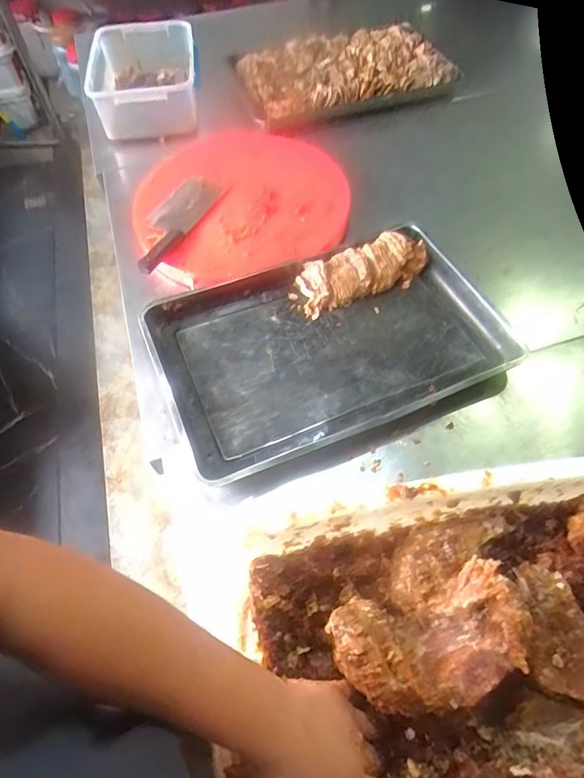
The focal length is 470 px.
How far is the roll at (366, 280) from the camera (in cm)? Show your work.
Endpoints: (288, 296), (426, 248)
Actual size ~ 27.7 cm
Size in the image = sqrt((426 - 288)**2 + (296 - 248)**2) = 146 px
Depth = focal length * actual size / size in the image = 470 * 27.7 / 146 = 89.2 cm
